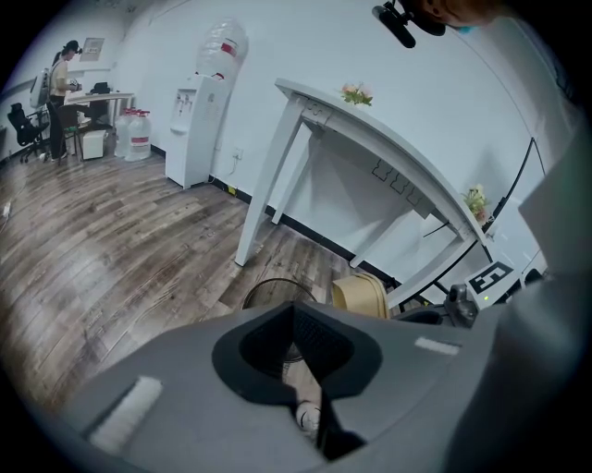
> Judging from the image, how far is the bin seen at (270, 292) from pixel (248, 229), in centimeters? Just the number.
33.1
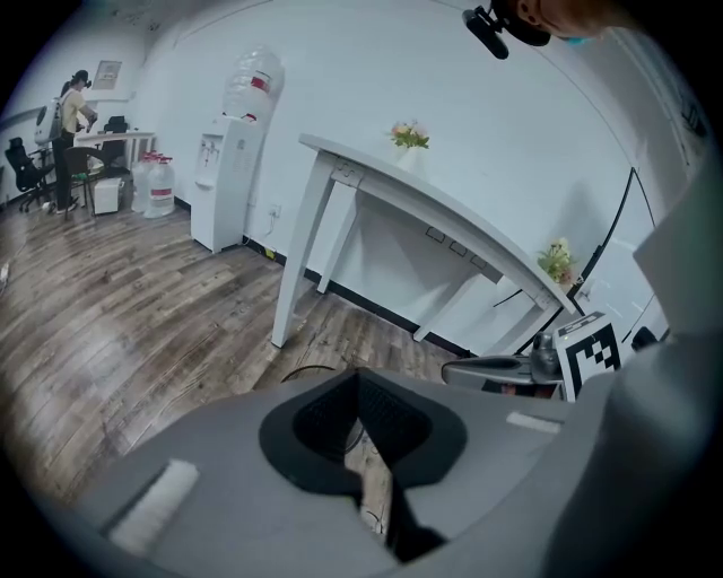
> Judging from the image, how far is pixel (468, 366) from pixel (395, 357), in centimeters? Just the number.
84.4
